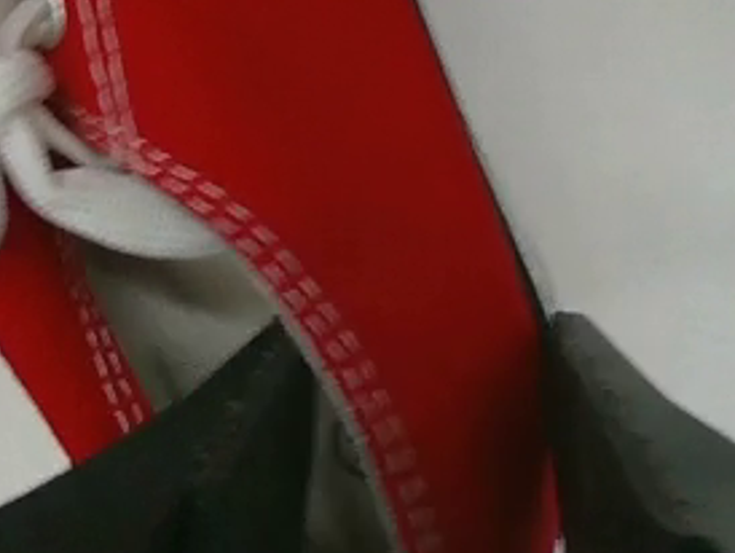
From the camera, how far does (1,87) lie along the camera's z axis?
11.6 cm

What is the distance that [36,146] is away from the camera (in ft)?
0.389

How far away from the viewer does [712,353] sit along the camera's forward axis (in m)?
0.234

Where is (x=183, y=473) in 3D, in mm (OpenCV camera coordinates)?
(-16, 17, 93)

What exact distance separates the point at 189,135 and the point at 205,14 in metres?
0.014

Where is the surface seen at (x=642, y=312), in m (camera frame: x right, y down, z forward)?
(0.064, 0.008, 0.242)

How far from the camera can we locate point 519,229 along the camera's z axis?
0.256 m

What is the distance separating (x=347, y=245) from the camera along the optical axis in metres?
0.119

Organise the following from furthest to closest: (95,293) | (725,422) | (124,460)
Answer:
1. (725,422)
2. (95,293)
3. (124,460)

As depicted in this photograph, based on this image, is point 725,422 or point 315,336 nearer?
point 315,336

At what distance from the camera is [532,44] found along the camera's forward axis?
25.4 cm

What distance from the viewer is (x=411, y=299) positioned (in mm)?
122

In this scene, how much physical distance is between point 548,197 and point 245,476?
15.8cm

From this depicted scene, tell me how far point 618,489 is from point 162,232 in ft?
0.183

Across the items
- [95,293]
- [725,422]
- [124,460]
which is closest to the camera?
[124,460]

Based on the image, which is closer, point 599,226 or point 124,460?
point 124,460

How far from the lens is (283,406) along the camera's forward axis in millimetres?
124

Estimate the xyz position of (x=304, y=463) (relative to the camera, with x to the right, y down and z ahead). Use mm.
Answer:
(-8, 23, 133)

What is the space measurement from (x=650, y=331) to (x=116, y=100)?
0.159 metres

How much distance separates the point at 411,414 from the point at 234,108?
3.9cm

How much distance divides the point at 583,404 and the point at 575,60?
151 mm

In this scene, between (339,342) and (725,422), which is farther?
(725,422)

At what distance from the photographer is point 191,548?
0.091 metres
